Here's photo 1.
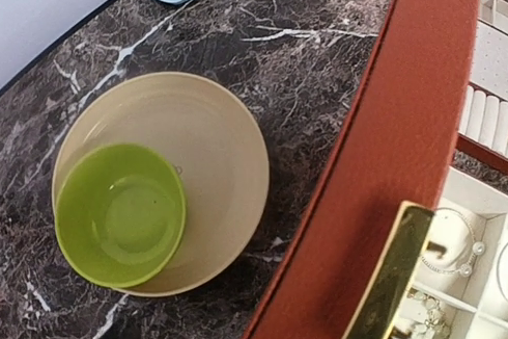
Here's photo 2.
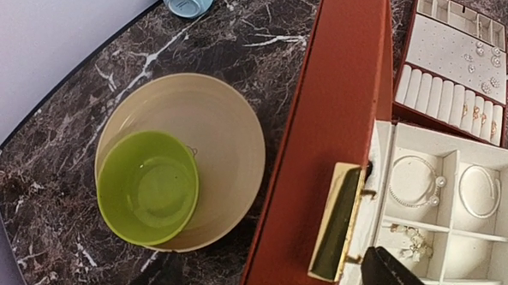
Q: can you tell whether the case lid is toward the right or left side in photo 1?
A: right
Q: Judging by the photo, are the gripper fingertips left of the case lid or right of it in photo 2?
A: left
